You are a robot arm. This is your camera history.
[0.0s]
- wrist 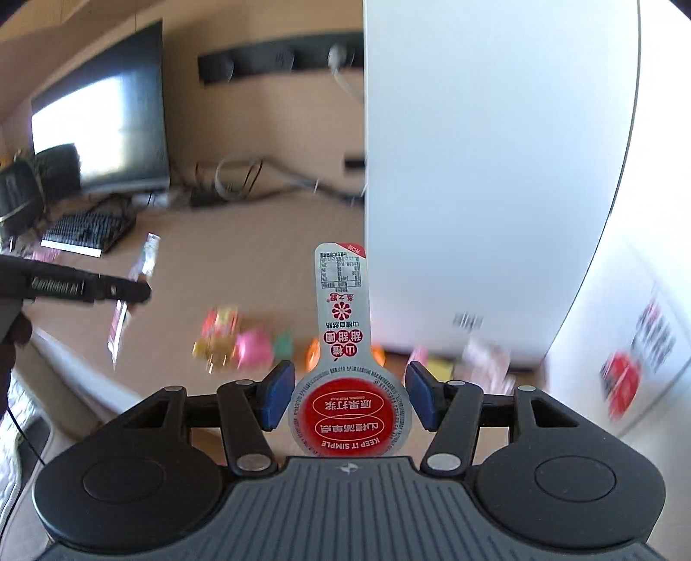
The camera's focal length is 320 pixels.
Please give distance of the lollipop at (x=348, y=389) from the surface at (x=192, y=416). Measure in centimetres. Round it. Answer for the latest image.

6

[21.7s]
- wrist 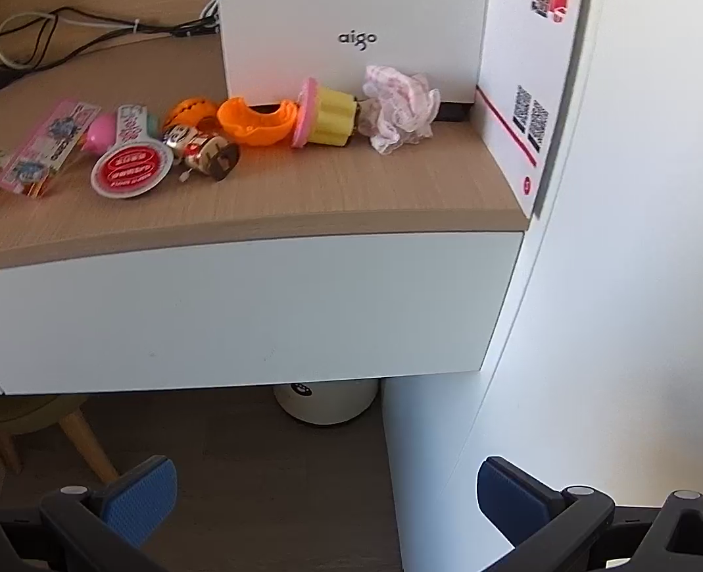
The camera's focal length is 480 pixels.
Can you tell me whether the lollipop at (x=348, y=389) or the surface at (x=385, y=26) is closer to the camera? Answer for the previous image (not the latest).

lollipop at (x=348, y=389)

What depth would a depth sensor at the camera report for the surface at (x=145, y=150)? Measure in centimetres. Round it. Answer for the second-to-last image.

63

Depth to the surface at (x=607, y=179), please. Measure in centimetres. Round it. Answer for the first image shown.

19

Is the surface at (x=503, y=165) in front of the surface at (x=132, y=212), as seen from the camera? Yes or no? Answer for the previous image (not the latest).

Yes.

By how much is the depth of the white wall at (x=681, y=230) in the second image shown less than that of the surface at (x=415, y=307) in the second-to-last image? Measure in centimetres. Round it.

15

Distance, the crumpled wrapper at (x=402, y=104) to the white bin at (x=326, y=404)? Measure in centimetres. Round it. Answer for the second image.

77

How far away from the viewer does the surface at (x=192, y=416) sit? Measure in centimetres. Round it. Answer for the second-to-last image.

8

